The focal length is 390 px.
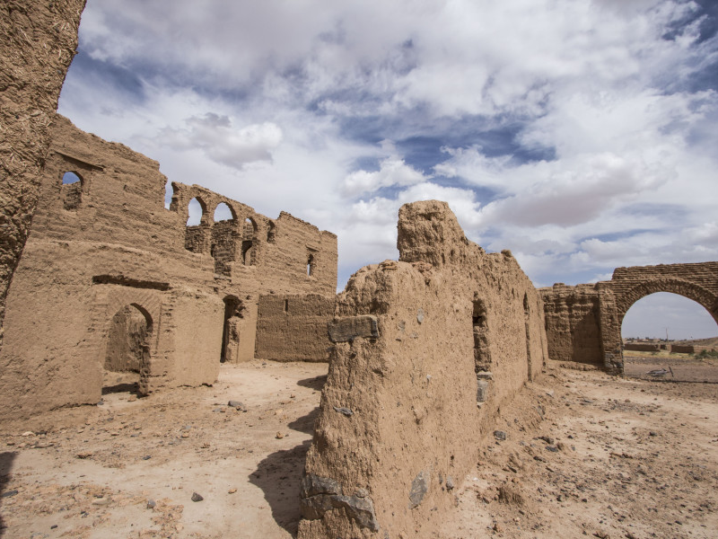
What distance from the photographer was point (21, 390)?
5.57 m

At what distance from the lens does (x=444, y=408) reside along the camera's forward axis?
393cm

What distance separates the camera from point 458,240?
507 cm

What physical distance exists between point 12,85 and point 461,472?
4745mm

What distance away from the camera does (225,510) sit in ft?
11.6

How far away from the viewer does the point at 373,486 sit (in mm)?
2733

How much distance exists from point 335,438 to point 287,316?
10879 mm

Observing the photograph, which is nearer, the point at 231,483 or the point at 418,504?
the point at 418,504

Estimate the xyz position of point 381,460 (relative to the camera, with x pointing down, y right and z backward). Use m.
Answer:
(1.36, 0.16, -2.82)

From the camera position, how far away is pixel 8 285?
72.1 inches

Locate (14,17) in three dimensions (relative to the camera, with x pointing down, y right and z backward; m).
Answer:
(-1.23, -1.68, -1.92)

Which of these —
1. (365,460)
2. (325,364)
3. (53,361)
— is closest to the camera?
(365,460)

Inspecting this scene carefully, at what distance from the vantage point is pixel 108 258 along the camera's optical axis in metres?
7.19

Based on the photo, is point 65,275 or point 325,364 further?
point 325,364

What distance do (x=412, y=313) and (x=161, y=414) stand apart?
5.67 meters

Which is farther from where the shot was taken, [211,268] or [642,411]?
[211,268]

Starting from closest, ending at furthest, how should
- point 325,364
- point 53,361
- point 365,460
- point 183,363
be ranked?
point 365,460 < point 53,361 < point 183,363 < point 325,364

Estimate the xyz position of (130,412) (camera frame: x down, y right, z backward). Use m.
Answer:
(2.50, -3.99, -6.87)

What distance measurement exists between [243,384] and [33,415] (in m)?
4.37

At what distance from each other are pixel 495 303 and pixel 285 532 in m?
4.85

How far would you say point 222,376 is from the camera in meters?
10.4

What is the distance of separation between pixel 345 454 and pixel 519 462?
308cm

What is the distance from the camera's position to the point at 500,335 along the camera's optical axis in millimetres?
6764
